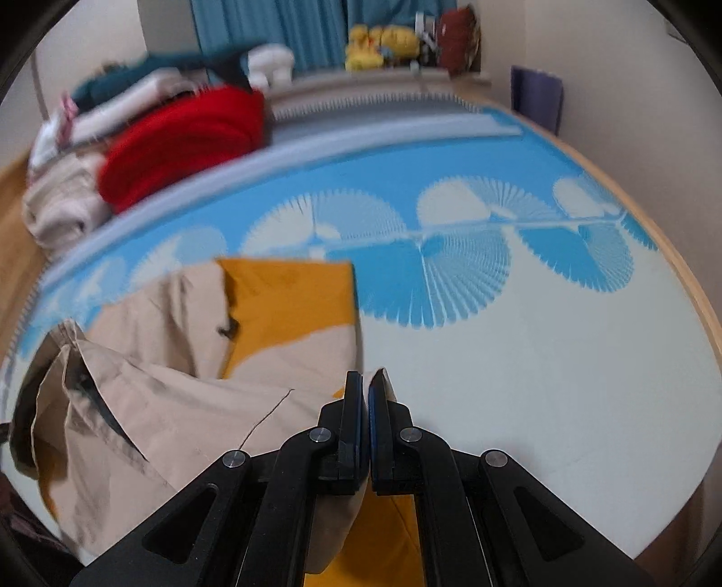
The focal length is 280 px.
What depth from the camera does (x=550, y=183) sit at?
19.04 inches

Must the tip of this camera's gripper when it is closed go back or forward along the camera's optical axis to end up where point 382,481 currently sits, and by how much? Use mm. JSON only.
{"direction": "back", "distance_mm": 64}

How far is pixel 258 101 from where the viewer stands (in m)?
0.736

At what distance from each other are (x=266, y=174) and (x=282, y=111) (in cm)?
64.7

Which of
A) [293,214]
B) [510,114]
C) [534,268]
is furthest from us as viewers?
[510,114]

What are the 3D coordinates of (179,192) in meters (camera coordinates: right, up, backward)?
(-0.515, 0.320, -0.615)

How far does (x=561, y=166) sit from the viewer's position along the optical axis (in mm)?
518

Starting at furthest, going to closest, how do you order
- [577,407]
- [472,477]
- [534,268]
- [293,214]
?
[293,214] > [534,268] > [577,407] > [472,477]

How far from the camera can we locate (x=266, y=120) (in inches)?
37.36

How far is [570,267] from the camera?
35.1 cm

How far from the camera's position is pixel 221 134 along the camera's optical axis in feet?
1.873

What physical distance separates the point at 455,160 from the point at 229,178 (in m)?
0.562

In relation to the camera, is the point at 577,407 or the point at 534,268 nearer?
the point at 577,407

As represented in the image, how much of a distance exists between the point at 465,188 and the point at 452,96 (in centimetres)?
86.6

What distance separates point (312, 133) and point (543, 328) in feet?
2.733

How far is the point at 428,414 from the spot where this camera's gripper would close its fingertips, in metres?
0.167

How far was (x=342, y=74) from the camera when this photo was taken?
0.859 m

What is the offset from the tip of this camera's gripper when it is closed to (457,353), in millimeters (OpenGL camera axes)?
(107, -17, -169)

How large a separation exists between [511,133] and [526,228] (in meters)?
0.471

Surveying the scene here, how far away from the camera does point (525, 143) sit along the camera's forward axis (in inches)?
23.81

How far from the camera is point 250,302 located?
34.9 centimetres

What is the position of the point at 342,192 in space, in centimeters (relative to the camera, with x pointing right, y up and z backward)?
(-3.7, 22.1, -51.2)

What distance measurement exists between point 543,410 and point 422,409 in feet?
0.463

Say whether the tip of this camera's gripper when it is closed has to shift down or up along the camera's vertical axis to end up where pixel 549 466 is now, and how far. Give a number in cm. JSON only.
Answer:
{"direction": "down", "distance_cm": 13.2}

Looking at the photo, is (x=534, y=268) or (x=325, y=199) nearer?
(x=534, y=268)

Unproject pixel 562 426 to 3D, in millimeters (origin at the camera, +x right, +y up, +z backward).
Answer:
(223, -134, -227)

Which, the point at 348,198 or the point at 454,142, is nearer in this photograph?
the point at 348,198
